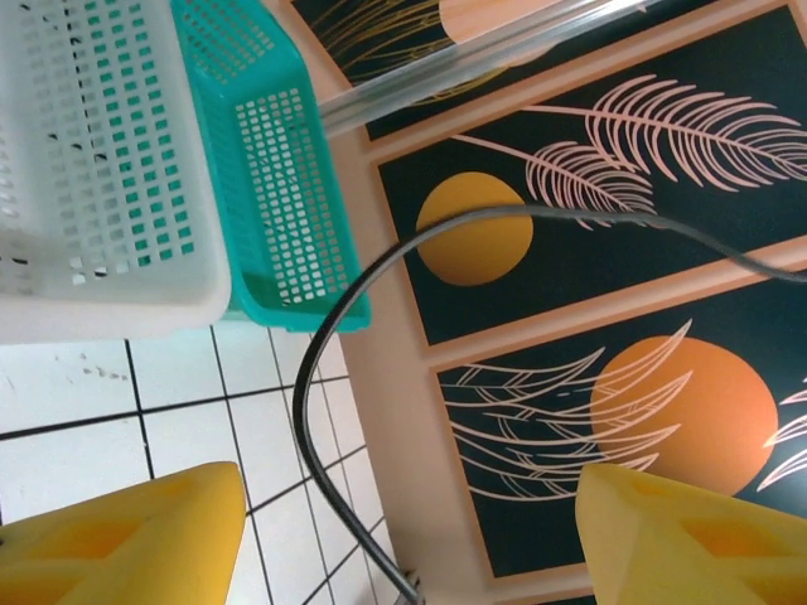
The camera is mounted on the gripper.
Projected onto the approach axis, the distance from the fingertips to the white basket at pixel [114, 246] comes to 216 millimetres.
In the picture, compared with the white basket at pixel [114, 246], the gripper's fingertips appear lower.
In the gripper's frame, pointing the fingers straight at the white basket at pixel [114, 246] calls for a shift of 178 millimetres to the left and 30 millimetres down.
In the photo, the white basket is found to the left of the gripper.
